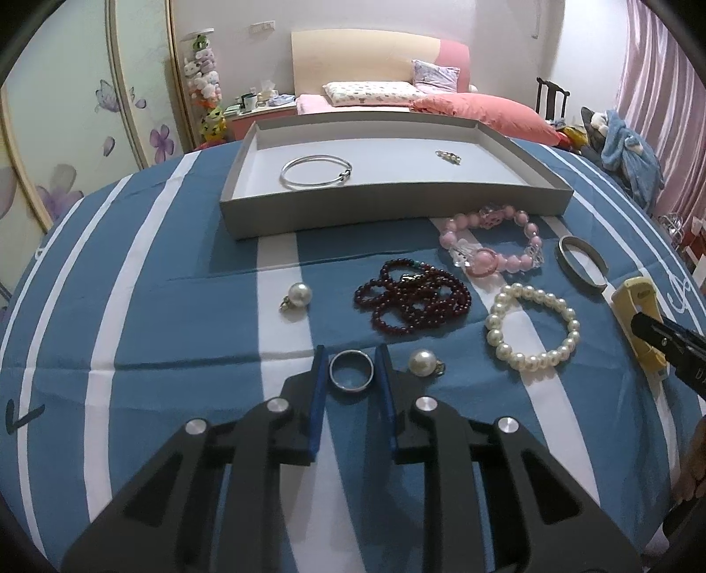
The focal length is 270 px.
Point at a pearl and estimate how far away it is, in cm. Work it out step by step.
Position in the image: (422, 361)
Endpoints: (422, 349), (422, 377)
Size in the image = 377 - 349 = 28 px
True size ≈ 1.3 cm
Depth = focal length · true size / size in the image = 270 · 1.3 / 28 = 12.5 cm
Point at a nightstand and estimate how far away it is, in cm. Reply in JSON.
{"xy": [238, 120], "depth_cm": 147.6}
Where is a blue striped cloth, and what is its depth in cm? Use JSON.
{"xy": [143, 323], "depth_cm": 13.8}
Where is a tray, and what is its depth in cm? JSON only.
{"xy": [432, 182], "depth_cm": 17.4}
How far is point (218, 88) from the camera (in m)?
1.381
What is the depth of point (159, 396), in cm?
11.1
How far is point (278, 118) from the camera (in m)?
0.291
